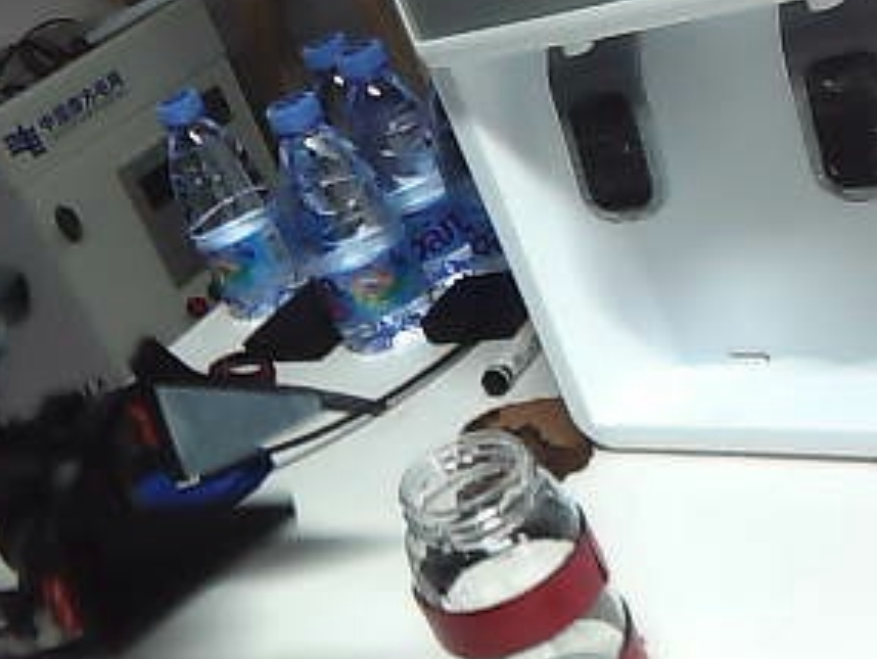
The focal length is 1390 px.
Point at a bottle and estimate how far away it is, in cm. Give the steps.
Position in the image: (222, 194)
Edge pixels: (186, 220), (258, 187)
Size in pixels = √((258 - 186)² + (220 - 187)²) = 79 px
Real size ≈ 5.9 cm
Distance from the camera = focal length · real size / size in pixels = 1390 · 5.9 / 79 = 103.8 cm
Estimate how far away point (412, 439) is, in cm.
76.5
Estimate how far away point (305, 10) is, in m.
2.415
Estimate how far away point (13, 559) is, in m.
0.478
